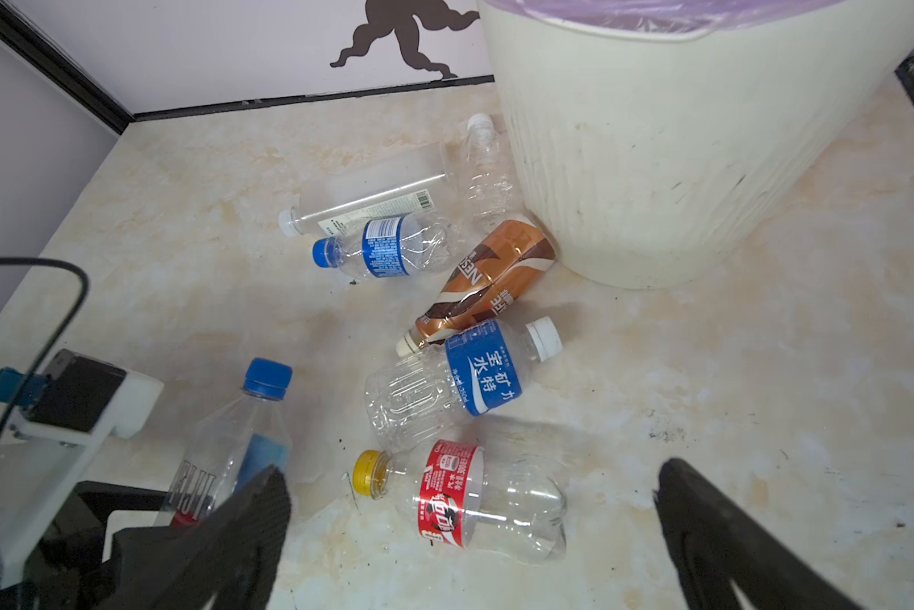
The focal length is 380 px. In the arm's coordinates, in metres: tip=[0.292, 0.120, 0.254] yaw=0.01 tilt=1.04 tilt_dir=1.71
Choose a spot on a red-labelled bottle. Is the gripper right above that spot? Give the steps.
Red-labelled bottle: pixel (455, 495)
Spot straight below the gripper: (532, 504)
Offset right in the picture ≈ -0.050 m
Offset up in the picture ≈ 0.005 m
Picture right, in the arm's axes = (cos(yaw), sin(yaw)) = (cos(0.01), sin(0.01)) = (1.000, 0.010)
Picture up, in the arm's axes = (-sin(yaw), cos(yaw)) = (-0.010, 1.000)
Move = offset right * picture right + offset up * picture up = -0.050 * (1.000, 0.010) + 0.005 * (-0.010, 1.000) = (-0.050, 0.005) m
Goal = tip + move = (0.292, 0.120) + (-0.050, 0.005) = (0.242, 0.125) m
Length of the move = sqrt((-0.050)^2 + 0.005^2) = 0.050 m
Lined up (within 0.02 m)? 0.050 >= 0.02, so no
